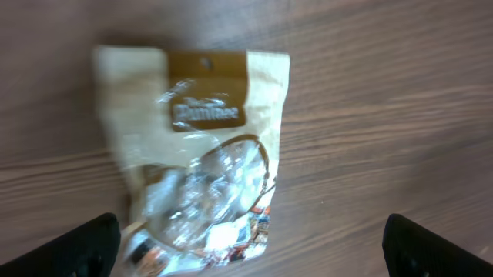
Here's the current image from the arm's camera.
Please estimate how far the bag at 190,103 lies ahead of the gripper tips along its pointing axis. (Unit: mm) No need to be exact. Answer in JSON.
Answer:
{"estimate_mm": 120}
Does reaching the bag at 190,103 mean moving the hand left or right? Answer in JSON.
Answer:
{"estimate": "left"}
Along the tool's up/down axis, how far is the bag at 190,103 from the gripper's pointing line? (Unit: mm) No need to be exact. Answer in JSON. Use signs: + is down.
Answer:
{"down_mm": -10}
